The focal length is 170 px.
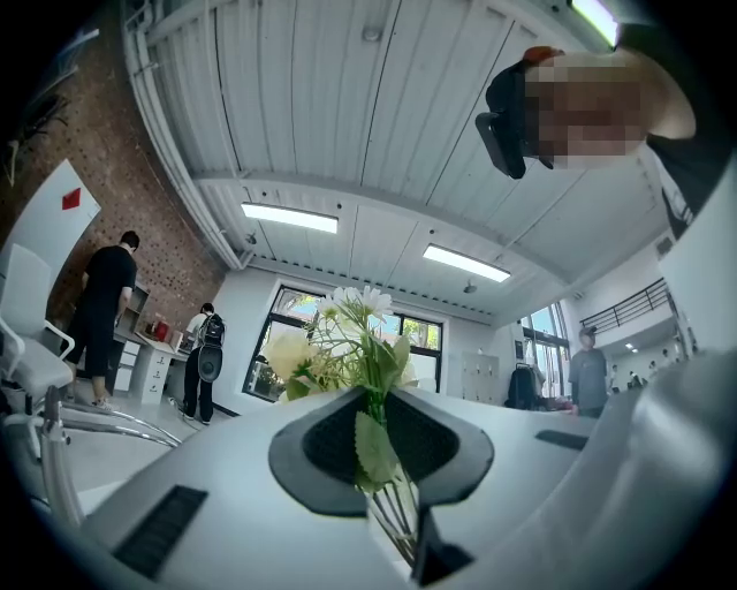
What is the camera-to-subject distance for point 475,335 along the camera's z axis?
339.7cm

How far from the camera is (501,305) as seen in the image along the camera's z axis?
3.21 metres

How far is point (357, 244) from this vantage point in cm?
248.7

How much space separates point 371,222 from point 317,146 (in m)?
1.06

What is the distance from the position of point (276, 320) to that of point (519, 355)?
5.55 meters

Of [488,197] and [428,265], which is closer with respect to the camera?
[488,197]

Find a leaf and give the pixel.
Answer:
(374, 455)

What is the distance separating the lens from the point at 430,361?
328.5 centimetres

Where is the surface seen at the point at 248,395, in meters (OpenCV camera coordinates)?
(-1.999, 1.595, 2.252)

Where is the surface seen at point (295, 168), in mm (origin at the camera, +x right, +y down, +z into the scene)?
(-812, -1394, 1521)

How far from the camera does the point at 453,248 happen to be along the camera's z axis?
217.5 centimetres

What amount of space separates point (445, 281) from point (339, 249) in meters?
1.88

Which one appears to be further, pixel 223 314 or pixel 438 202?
pixel 223 314

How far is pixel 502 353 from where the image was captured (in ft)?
10.88

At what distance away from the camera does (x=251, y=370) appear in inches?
101.39

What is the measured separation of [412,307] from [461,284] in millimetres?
1044

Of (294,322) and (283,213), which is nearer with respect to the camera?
(283,213)

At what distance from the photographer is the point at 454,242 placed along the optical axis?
2.08m
